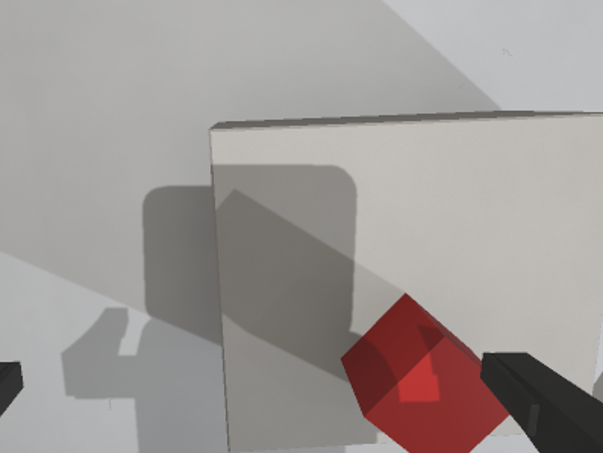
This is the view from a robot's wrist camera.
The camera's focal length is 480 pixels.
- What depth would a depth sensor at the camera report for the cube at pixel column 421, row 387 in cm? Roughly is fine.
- about 14 centimeters
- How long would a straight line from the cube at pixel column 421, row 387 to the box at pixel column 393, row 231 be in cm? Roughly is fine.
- about 5 centimeters
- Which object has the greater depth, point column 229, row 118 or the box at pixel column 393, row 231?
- point column 229, row 118
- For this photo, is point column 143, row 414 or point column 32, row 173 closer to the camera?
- point column 32, row 173
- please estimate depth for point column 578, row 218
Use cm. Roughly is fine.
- about 17 centimeters
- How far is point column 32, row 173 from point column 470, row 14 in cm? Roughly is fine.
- about 21 centimeters
